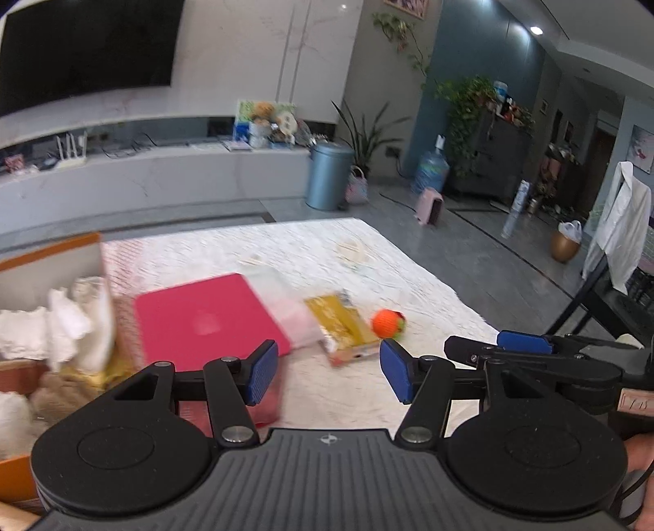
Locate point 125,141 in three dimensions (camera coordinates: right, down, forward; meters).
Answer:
(-1.182, -0.779, 1.385)

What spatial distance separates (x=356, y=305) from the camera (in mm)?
484

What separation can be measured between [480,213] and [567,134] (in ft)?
10.182

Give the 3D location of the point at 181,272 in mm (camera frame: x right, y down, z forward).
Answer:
(-239, -2, 464)

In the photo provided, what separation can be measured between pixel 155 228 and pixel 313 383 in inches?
52.27

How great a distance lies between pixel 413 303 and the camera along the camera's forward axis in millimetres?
518

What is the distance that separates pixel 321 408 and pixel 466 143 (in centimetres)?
270.3

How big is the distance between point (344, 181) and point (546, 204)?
151.92 inches

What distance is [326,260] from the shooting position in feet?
1.901

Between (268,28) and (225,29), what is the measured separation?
26.3 centimetres

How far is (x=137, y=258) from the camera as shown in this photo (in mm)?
467

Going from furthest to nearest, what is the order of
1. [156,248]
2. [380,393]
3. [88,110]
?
1. [88,110]
2. [156,248]
3. [380,393]

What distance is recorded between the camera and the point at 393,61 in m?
1.844

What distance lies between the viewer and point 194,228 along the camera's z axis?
1.376 metres

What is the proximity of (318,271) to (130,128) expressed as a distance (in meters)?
1.625

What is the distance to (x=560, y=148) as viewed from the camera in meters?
3.468

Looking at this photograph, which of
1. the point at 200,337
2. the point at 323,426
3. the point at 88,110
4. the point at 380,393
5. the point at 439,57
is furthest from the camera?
the point at 439,57

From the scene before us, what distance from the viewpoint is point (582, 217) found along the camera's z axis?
12.603ft

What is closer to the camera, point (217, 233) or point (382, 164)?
point (217, 233)

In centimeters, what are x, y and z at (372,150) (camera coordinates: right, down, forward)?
(32.6, -87.4, 202.5)

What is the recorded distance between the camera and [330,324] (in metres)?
0.395

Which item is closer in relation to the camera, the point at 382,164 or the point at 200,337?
the point at 200,337

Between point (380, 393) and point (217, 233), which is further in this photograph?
point (217, 233)
